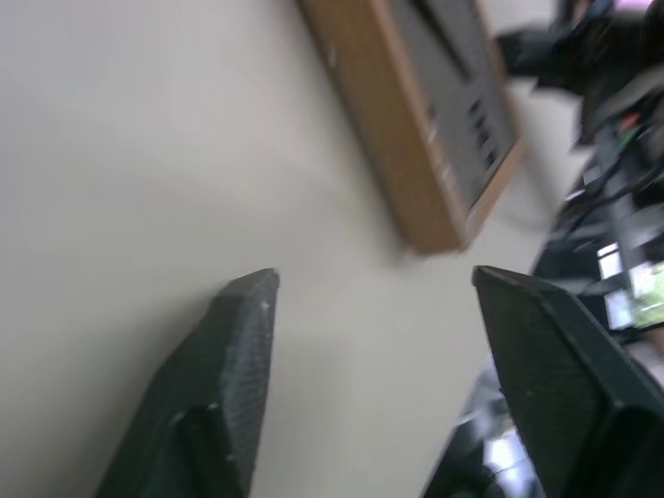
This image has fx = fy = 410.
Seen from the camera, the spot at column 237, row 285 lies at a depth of 0.08 metres.
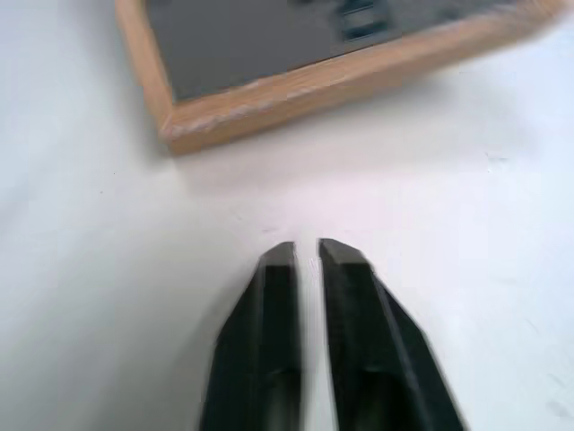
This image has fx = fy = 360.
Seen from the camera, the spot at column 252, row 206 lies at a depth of 0.12 metres.
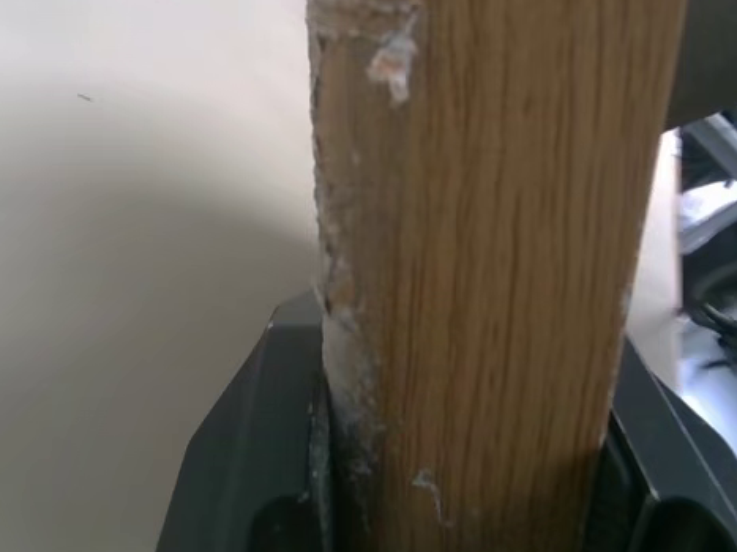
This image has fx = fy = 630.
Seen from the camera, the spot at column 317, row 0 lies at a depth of 0.05 metres.
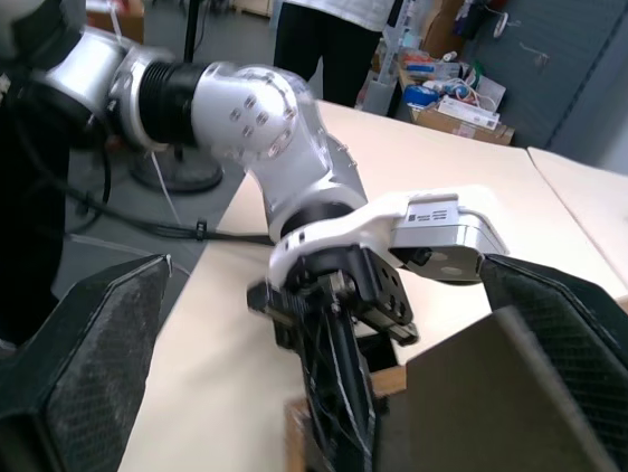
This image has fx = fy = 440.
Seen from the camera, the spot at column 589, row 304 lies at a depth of 0.08 metres.
